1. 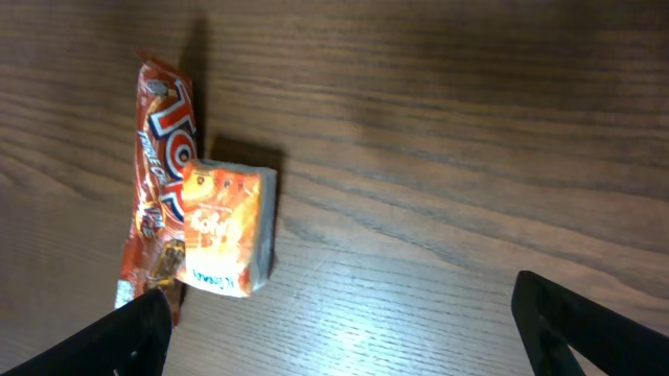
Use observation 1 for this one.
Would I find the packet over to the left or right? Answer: Left.
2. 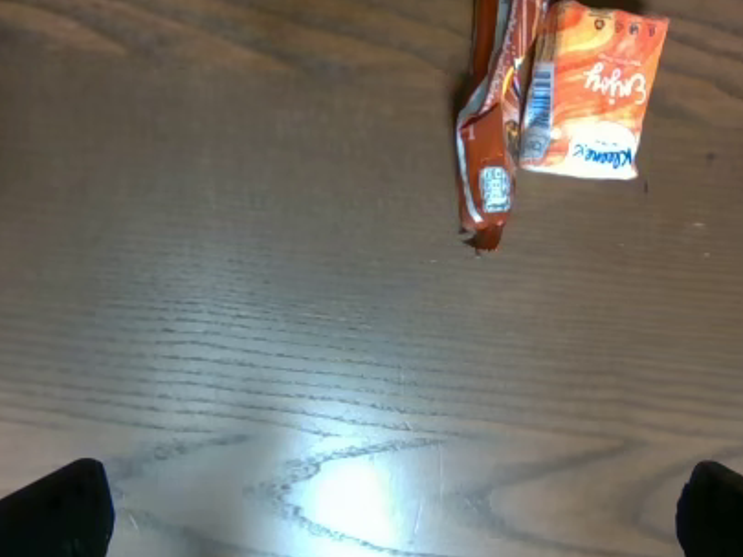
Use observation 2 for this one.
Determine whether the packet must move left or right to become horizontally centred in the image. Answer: Left.
